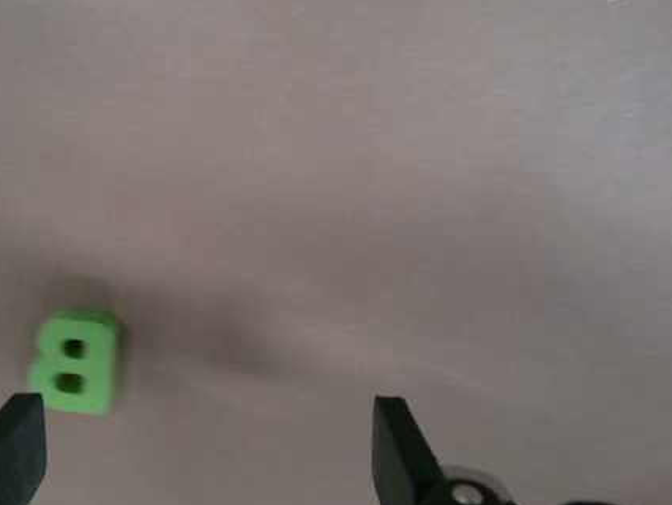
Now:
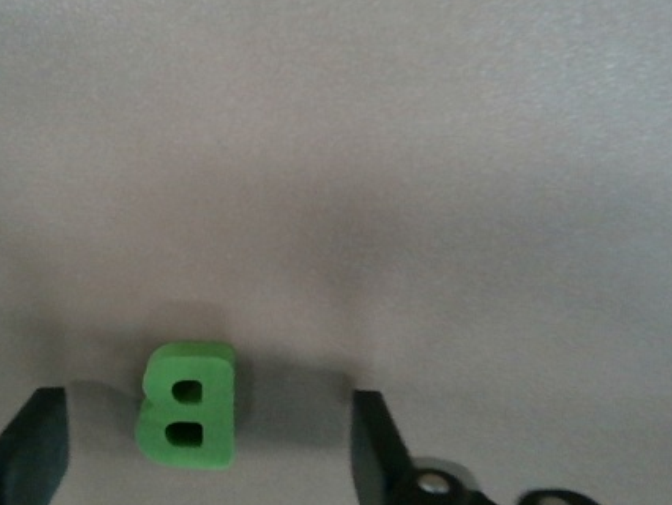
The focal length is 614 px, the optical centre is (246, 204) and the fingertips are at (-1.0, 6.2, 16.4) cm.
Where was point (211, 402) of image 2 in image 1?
[94, 359]
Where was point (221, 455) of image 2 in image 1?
[100, 402]
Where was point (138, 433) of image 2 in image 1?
[29, 377]
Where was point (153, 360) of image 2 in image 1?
[48, 320]
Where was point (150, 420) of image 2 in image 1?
[40, 369]
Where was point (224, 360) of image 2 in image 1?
[108, 327]
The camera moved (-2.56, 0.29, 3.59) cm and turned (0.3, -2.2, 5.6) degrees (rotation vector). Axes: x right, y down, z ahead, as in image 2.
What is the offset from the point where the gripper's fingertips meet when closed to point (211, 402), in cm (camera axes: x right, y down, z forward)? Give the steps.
In image 1: (94, 359)
Lens distortion: small
Corrected for the turn = (94, 359) rotated by (-0.3, 2.2, -5.6) degrees = (134, 374)
Parallax in x = 134 − 211 = -77 px
Pixels from centre = 134 − 246 = -112 px
Depth = (focal length × move right − pixels from centre × move ahead) / parallax = (614 × (-2.56) − (-112) × 3.59) / (-77) = (-1571.84 − (-402.08)) / (-77) = -1169.76 / (-77) = 15.2 cm
Right of the camera = (x − centre x) × depth / focal length = (211 − 246) × 15.2 / 614 = -0.9 cm
Down from the camera = (y − centre y) × depth / focal length = (402 − 204) × 15.2 / 614 = 4.9 cm
From the fingertips = (right, down, depth) − fingertips = (-0.9, 4.9, 15.2) − (-1.0, 6.2, 16.4) = (0.1, -1.3, -1.2) cm
Is that point where the fingertips would close? maybe
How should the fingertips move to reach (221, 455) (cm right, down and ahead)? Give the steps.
In image 1: (100, 402)
Lens distortion: small
Corrected for the turn = (100, 402) rotated by (-0.3, 2.2, -5.6) degrees = (144, 416)
Parallax in x = 144 − 221 = -77 px
Pixels from centre = 144 − 246 = -102 px
Depth = (focal length × move right − pixels from centre × move ahead) / parallax = (614 × (-2.56) − (-102) × 3.59) / (-77) = (-1571.84 − (-366.18)) / (-77) = -1205.66 / (-77) = 15.7 cm
Right of the camera = (x − centre x) × depth / focal length = (221 − 246) × 15.7 / 614 = -0.6 cm
Down from the camera = (y − centre y) × depth / focal length = (455 − 204) × 15.7 / 614 = 6.4 cm
From the fingertips = (right, down, depth) − fingertips = (-0.6, 6.4, 15.7) − (-1.0, 6.2, 16.4) = (0.4, 0.2, -0.7) cm
Is that point where the fingertips would close? yes
